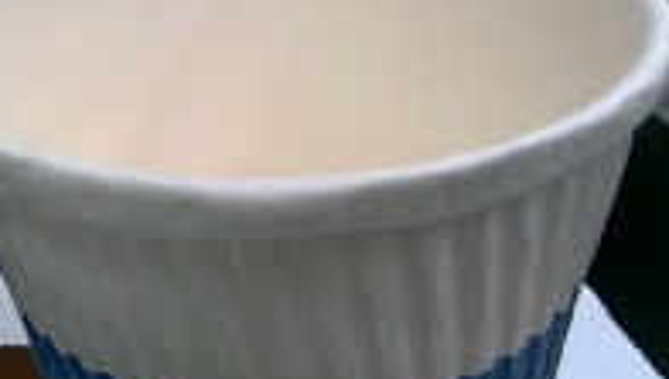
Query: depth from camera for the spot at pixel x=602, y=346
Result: 313 millimeters
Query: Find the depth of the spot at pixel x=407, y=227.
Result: 57 millimeters
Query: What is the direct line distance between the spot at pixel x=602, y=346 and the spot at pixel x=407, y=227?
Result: 280 millimeters
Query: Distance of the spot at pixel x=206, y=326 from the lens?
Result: 61 millimeters
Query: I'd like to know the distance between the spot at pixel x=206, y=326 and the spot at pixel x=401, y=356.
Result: 17 millimeters
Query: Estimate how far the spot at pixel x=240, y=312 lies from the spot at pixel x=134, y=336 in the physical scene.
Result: 11 millimeters
